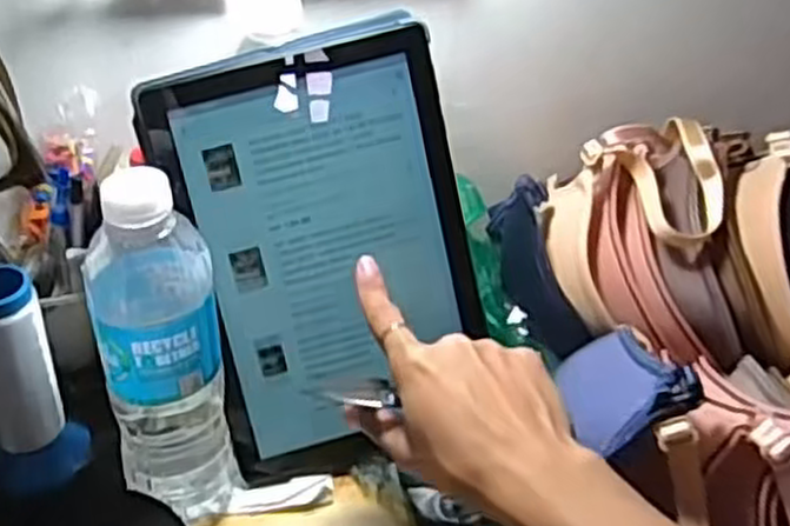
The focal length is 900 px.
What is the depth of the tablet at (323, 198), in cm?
50.2
